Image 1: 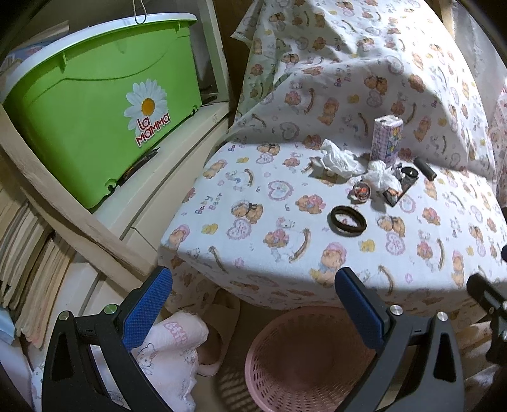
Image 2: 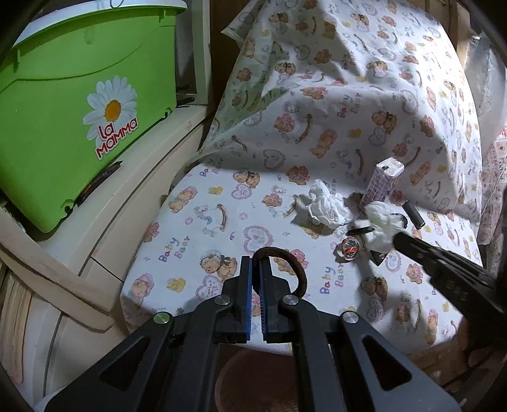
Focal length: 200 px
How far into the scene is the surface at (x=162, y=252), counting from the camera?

19.0 centimeters.

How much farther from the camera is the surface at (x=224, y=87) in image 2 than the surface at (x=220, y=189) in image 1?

14.7 centimeters.

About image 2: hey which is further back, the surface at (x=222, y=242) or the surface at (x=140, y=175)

The surface at (x=140, y=175).

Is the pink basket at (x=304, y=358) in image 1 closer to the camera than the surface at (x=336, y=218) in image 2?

No.

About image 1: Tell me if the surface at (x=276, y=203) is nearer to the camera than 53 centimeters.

Yes.

